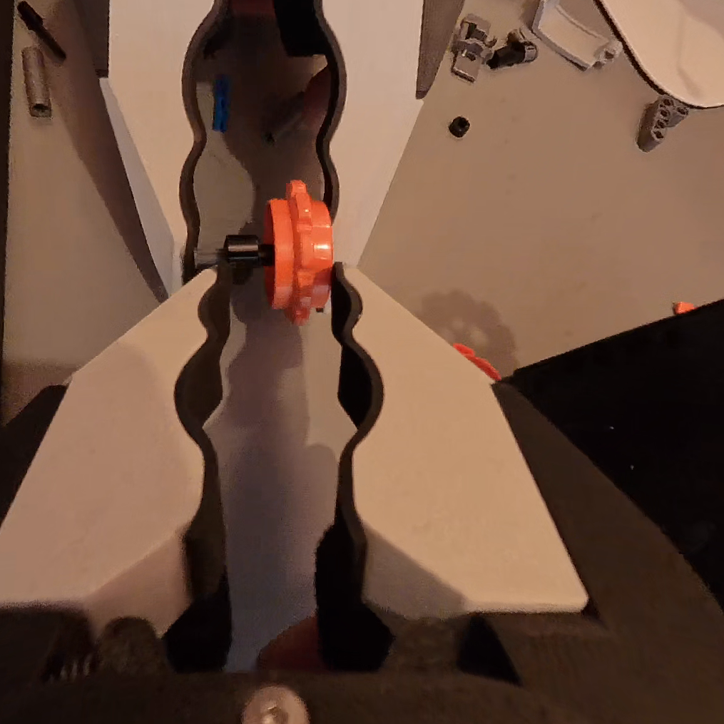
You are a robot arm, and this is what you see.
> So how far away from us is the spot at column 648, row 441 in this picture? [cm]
Around 13.1cm.
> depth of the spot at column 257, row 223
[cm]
Around 19.3cm.
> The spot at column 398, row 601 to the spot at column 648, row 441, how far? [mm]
Around 81mm.
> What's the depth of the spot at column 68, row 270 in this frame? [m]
Around 0.165m.
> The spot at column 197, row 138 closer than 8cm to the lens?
No.
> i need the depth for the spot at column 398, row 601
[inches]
Around 2.9in.
